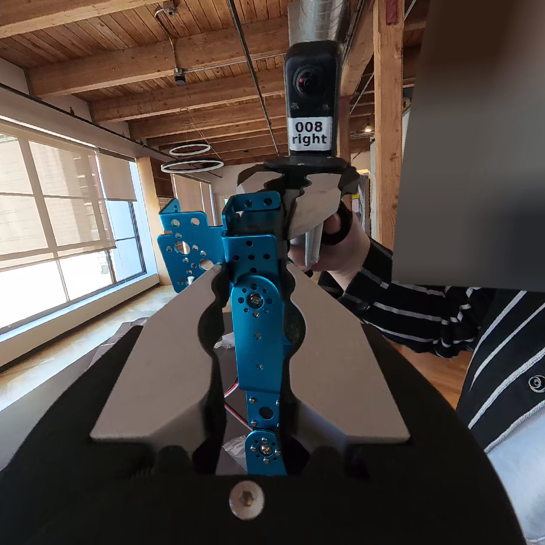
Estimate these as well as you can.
So how far away from us is the point at (220, 340) in this picture?

78.5 cm.

So how far away from us is the point at (327, 422) in this picture?

6.5 cm.

So how far away from us is the point at (301, 527) in this picture?

4.5 cm.

So how far away from us is the point at (458, 368) in this picture?

230.3 cm.

